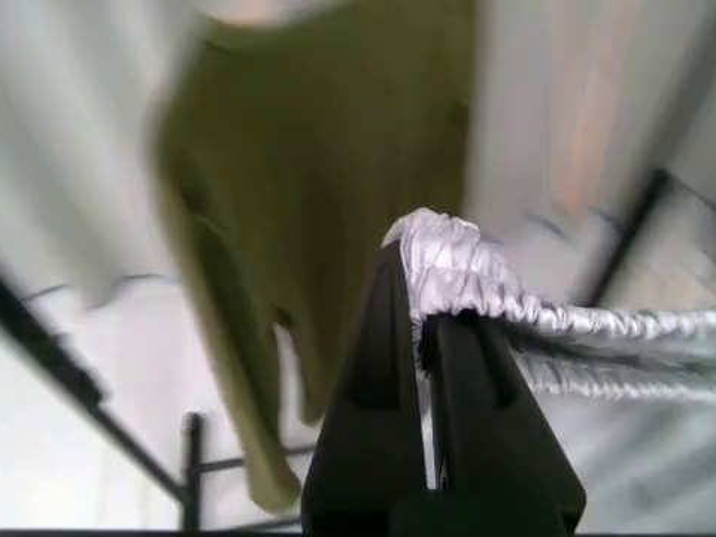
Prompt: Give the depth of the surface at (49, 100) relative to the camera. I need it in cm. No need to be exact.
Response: approximately 96 cm

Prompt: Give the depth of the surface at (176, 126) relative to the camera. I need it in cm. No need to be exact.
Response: approximately 25 cm

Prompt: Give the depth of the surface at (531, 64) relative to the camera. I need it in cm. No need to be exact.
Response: approximately 112 cm

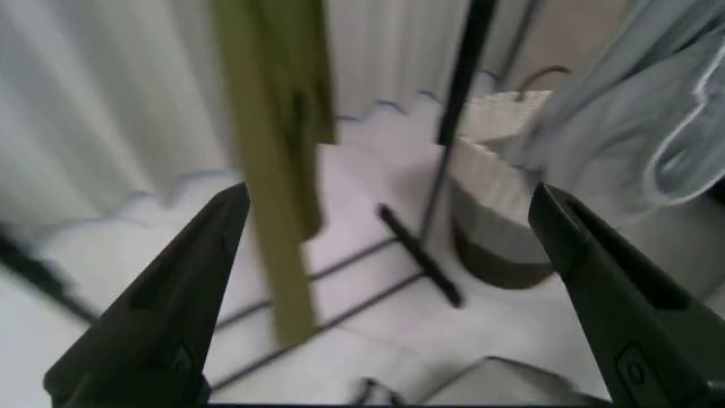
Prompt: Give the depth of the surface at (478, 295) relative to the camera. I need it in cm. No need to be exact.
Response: approximately 106 cm

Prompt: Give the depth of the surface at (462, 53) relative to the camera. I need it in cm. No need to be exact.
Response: approximately 64 cm

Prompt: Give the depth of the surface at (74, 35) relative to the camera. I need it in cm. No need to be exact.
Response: approximately 78 cm

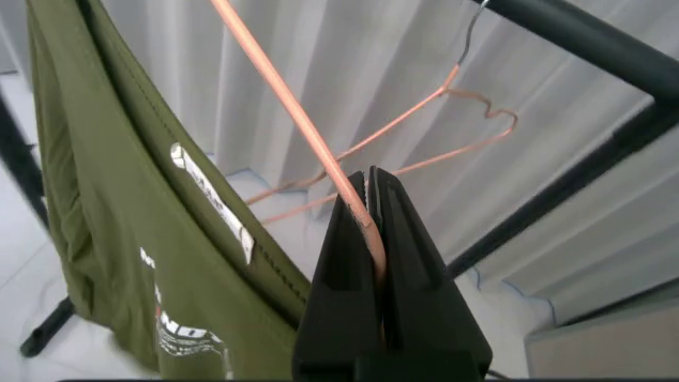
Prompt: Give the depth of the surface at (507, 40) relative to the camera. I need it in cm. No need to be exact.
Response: approximately 83 cm

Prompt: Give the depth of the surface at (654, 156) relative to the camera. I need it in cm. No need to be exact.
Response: approximately 94 cm

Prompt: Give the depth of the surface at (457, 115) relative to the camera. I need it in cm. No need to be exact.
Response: approximately 101 cm

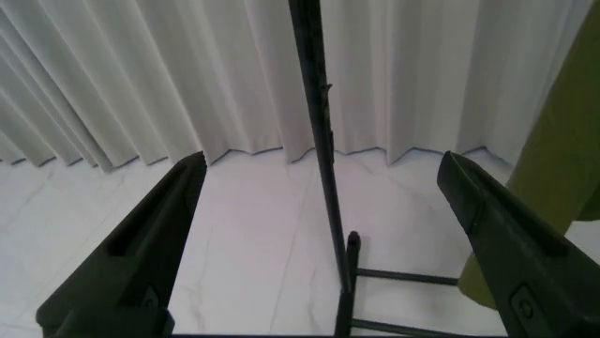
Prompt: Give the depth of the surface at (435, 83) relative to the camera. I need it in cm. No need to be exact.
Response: approximately 101 cm

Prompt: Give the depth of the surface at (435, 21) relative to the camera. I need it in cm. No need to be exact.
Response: approximately 89 cm

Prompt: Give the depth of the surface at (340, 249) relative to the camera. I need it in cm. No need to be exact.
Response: approximately 65 cm

